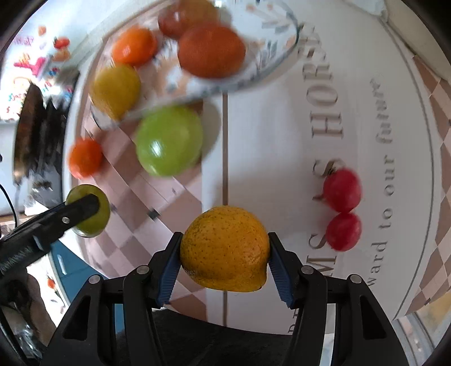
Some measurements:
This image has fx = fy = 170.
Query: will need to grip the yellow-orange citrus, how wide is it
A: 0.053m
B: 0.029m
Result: A
